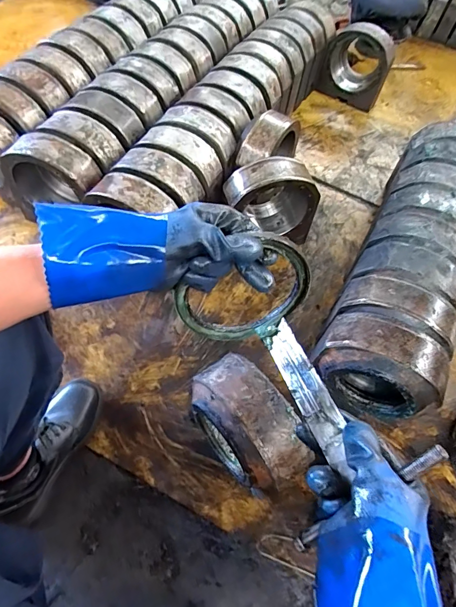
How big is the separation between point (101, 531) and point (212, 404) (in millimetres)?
335

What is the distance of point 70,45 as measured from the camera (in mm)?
1048

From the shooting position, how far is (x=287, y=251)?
41.5 cm

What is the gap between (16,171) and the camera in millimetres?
883

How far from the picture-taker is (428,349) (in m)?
0.65

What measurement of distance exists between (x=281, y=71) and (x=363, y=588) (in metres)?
1.23

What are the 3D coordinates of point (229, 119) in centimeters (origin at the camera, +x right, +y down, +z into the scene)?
(0.5, -48.1, 98.6)

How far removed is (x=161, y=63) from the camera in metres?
1.06

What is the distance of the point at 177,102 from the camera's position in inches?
39.17

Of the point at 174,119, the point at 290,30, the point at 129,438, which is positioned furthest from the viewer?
the point at 290,30

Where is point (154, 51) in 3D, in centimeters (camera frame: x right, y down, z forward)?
(-20.7, -71.2, 106.9)

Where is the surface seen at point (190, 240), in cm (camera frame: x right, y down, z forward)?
(-3.5, -5.9, 35.9)

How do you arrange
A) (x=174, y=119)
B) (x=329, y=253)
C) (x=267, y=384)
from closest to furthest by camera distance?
(x=267, y=384) < (x=174, y=119) < (x=329, y=253)

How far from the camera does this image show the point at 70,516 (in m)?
0.69

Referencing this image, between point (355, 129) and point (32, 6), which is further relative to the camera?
point (32, 6)

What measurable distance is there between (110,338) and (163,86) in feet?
2.32

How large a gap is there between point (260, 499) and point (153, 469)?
0.21 meters

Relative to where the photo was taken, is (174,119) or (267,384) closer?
(267,384)

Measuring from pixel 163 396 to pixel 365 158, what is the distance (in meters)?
1.01

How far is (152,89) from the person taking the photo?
39.89 inches

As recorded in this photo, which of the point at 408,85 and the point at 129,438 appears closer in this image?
the point at 129,438

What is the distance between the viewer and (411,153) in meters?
0.99

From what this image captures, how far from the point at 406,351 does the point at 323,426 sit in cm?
33.5
